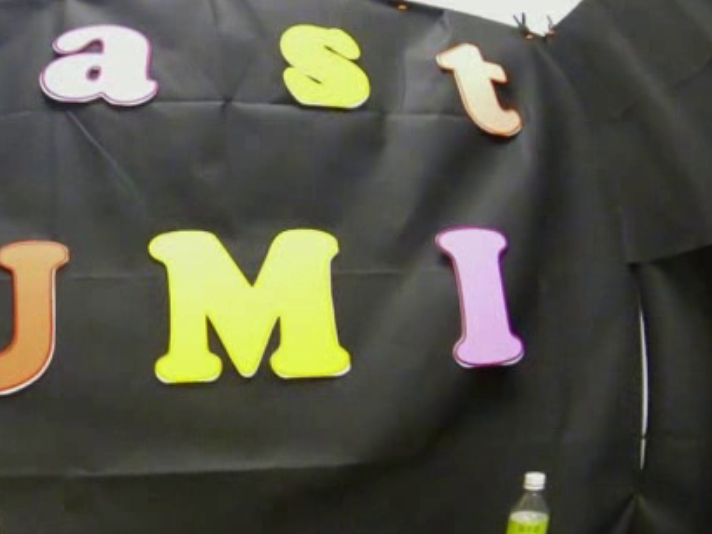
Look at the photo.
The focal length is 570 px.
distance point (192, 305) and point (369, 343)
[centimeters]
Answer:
~33.3 cm
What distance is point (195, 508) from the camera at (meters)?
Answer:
~0.822 m
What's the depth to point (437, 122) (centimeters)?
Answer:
~119.4 cm
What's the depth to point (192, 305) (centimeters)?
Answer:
~92.7 cm
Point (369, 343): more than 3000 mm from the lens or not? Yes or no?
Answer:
no
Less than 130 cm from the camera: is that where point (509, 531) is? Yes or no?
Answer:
yes
